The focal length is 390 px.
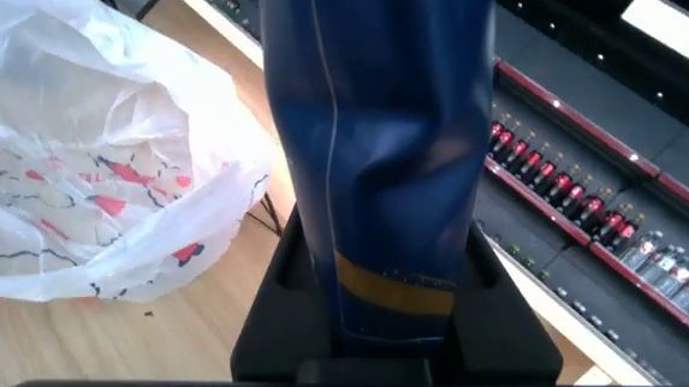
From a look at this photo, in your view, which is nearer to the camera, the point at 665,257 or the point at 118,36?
the point at 118,36

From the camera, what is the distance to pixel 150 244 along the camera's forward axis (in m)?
0.232

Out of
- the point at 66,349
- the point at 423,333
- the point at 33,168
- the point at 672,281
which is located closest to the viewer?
the point at 423,333

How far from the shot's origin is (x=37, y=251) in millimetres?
248

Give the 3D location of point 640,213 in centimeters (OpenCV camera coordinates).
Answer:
(125.8, 8.4, 167.5)

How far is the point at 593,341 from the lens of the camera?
14.96 inches

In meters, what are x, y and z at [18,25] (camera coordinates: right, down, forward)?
(-0.253, -0.130, 0.304)

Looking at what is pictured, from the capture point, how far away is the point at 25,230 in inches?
9.81

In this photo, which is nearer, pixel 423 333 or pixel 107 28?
pixel 423 333

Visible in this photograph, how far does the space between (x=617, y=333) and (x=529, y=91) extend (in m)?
1.112

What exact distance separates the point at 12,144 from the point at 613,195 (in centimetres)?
199.8

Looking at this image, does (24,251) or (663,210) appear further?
(663,210)

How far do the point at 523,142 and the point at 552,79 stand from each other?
35.3cm

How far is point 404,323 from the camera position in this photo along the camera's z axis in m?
0.069

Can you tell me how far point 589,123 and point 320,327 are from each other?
198.4cm

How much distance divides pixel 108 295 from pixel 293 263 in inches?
8.22

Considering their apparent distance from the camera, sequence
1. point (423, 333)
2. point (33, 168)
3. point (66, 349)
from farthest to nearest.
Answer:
point (33, 168)
point (66, 349)
point (423, 333)

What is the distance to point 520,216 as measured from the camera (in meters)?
1.832

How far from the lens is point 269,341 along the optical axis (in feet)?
0.226

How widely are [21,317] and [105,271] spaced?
0.067 m

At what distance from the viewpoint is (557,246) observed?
177.1 centimetres

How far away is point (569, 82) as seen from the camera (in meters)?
1.847

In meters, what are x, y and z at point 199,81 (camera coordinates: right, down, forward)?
(-0.142, -0.110, 0.384)
